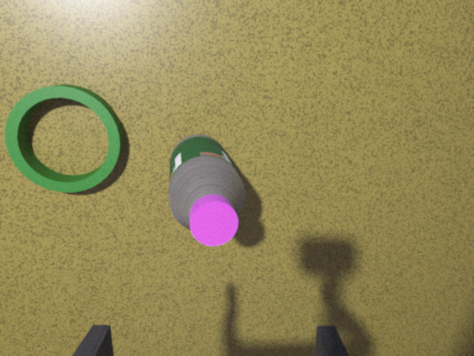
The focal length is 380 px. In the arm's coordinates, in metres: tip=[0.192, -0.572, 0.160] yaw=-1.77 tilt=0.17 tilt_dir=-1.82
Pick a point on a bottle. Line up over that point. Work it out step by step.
Bottle: at (205, 189)
Where the gripper would land: (196, 224)
Gap right in the picture: about 0.007 m
Gap up in the picture: about 0.015 m
Picture right, in the arm's axes = (cos(yaw), sin(yaw)) = (cos(-1.77), sin(-1.77)) = (-0.198, -0.980)
Picture up, in the arm's axes = (-sin(yaw), cos(yaw)) = (0.980, -0.198)
Move = gap right * picture right + gap up * picture up = 0.007 * (-0.198, -0.980) + 0.015 * (0.980, -0.198) = (0.013, -0.010) m
New position = tip + move = (0.192, -0.572) + (0.013, -0.010) = (0.205, -0.582) m
Length of the move = sqrt(0.013^2 + (-0.010)^2) = 0.016 m
Already lined up (within 0.02 m)? 0.016 < 0.02, so yes
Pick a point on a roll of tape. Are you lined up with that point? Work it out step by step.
Roll of tape: at (31, 161)
Where the gripper would land: (196, 224)
Gap right in the picture: about -0.141 m
Gap up in the picture: about 0.008 m
Picture right, in the arm's axes = (cos(yaw), sin(yaw)) = (cos(-1.77), sin(-1.77)) = (-0.198, -0.980)
Picture up, in the arm's axes = (-sin(yaw), cos(yaw)) = (0.980, -0.198)
Move = gap right * picture right + gap up * picture up = -0.141 * (-0.198, -0.980) + 0.008 * (0.980, -0.198) = (0.036, 0.137) m
New position = tip + move = (0.192, -0.572) + (0.036, 0.137) = (0.228, -0.435) m
Length of the move = sqrt(0.036^2 + 0.137^2) = 0.142 m
Lined up (within 0.02 m)? 0.142 >= 0.02, so no
